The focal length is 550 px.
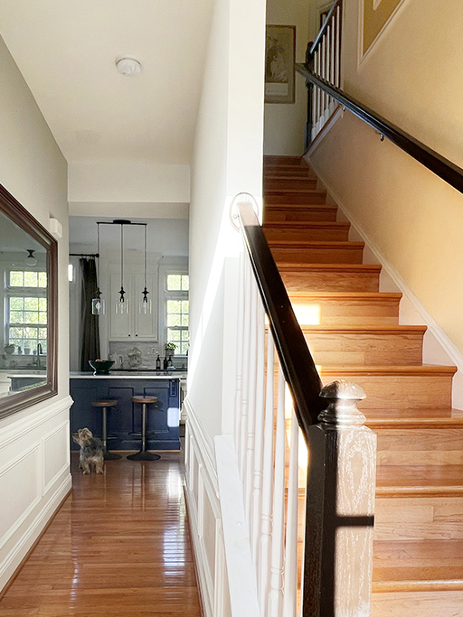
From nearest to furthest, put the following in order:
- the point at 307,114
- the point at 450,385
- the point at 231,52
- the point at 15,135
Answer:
the point at 231,52 → the point at 450,385 → the point at 15,135 → the point at 307,114

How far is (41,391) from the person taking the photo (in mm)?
3620

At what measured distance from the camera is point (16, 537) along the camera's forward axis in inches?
116

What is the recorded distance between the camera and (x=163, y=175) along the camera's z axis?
4994 millimetres

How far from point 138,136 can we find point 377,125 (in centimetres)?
213

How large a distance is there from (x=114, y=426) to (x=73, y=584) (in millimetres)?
3885

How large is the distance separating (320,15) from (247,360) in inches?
240

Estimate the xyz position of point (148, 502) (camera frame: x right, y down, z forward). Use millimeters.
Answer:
(-689, 1618, 4354)

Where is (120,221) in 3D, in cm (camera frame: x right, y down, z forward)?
(-155, -115, 769)

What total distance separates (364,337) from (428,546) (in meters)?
1.07

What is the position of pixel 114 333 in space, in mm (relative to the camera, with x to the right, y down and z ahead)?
(-1992, 464, 9179)

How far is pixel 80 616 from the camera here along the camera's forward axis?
241cm

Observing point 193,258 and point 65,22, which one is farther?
point 193,258

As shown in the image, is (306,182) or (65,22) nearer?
(65,22)

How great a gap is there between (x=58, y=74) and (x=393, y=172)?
200 centimetres

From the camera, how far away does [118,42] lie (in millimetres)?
3051

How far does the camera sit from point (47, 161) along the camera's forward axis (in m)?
4.04

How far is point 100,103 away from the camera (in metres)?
3.80

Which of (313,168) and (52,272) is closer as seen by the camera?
(52,272)

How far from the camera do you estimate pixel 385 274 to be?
10.4 feet

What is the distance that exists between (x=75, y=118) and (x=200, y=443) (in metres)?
2.57

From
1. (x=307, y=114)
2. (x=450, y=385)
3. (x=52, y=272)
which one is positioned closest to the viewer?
(x=450, y=385)

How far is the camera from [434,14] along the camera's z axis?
2849mm
